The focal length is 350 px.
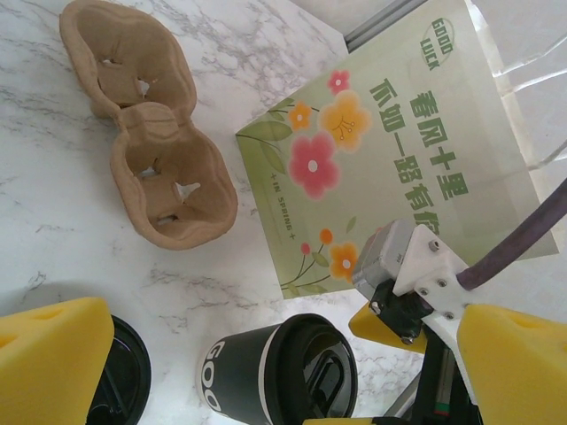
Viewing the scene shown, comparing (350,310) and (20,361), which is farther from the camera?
(350,310)

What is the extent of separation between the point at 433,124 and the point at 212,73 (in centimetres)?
27.5

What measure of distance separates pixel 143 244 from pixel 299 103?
7.99 inches

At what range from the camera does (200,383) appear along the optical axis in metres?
0.300

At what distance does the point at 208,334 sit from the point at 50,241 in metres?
0.153

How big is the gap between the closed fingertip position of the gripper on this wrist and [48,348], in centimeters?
5.5

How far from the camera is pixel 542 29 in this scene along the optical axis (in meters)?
0.614

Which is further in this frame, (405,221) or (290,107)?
(290,107)

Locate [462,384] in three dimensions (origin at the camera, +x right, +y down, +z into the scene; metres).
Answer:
(0.083, 0.080, 0.159)

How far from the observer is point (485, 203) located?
257mm

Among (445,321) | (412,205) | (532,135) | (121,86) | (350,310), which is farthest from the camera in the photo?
(532,135)

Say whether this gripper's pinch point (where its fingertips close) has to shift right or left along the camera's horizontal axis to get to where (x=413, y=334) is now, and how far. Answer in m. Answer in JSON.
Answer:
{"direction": "right", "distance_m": 0.058}

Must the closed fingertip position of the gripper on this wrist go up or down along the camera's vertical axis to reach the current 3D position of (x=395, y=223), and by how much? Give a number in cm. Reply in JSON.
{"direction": "up", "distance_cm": 2.3}

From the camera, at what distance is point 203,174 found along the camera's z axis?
1.059 feet

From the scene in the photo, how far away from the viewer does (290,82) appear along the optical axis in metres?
0.553

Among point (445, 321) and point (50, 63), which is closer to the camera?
point (445, 321)

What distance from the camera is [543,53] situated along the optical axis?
0.614 meters

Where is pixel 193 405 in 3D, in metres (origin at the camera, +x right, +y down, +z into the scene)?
(-0.075, 0.164, 0.289)

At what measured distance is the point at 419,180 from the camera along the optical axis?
0.933ft

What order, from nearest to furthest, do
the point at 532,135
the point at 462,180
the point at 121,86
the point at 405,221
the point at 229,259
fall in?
the point at 405,221
the point at 462,180
the point at 121,86
the point at 229,259
the point at 532,135

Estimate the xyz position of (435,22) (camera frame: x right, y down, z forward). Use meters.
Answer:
(0.116, -0.143, 0.261)

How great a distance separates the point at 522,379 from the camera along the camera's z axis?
0.217 ft

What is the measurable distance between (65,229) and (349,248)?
0.243 m

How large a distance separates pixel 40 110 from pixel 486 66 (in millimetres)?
335

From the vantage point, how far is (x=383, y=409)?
489 mm

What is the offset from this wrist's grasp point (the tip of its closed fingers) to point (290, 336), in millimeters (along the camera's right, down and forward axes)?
(4, 58, 145)
